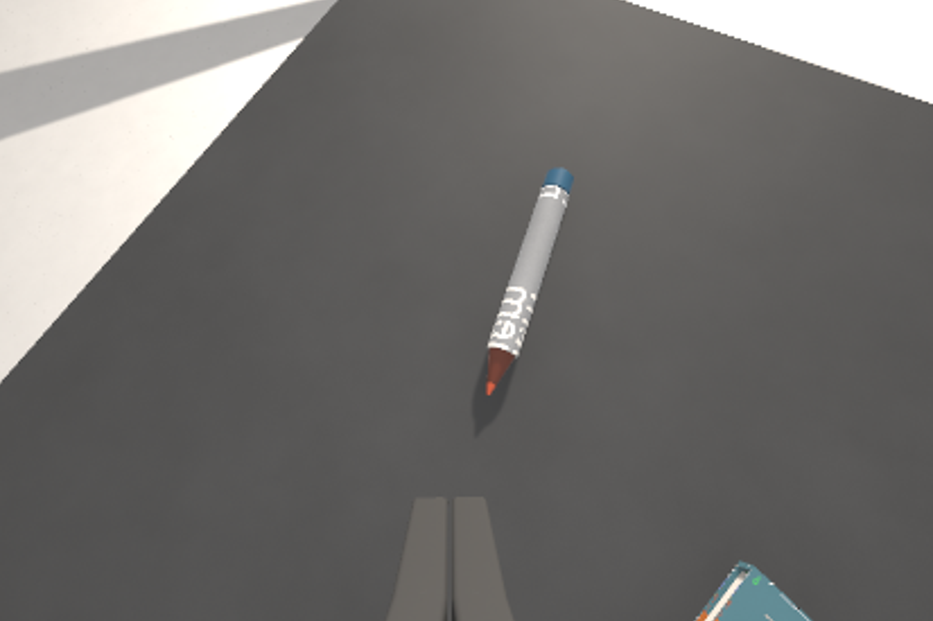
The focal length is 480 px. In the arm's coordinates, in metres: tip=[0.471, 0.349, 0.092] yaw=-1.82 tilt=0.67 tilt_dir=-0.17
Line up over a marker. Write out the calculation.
Marker: at (527, 274)
Where the gripper would land if it went straight down: (463, 500)
Error right in the picture ≈ 0.028 m
Error up in the picture ≈ 0.089 m
Picture right, in the arm's axes = (cos(yaw), sin(yaw)) = (cos(-1.82), sin(-1.82)) = (-0.247, -0.969)
Picture up, in the arm's axes = (-sin(yaw), cos(yaw)) = (0.969, -0.247)
Move = error right * picture right + error up * picture up = 0.028 * (-0.247, -0.969) + 0.089 * (0.969, -0.247) = (0.079, -0.049) m
Target = tip + move = (0.471, 0.349) + (0.079, -0.049) = (0.550, 0.300) m
Length of the move = sqrt(0.079^2 + (-0.049)^2) = 0.093 m
Already lined up (within 0.02 m)? 0.093 >= 0.02, so no
